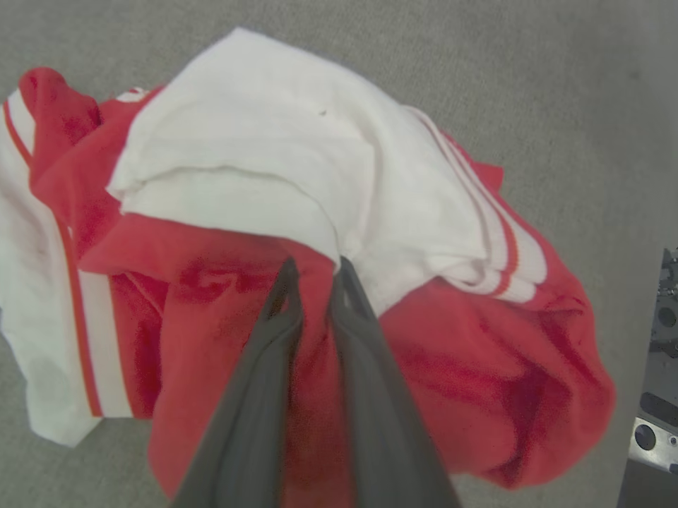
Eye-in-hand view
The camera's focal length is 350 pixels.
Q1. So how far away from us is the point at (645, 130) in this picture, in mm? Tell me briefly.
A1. It's about 229 millimetres away.

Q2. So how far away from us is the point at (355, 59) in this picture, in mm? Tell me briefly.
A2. It's about 182 millimetres away.

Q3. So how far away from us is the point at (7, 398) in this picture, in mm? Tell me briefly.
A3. It's about 123 millimetres away.

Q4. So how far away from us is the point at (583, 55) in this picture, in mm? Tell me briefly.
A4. It's about 225 millimetres away.

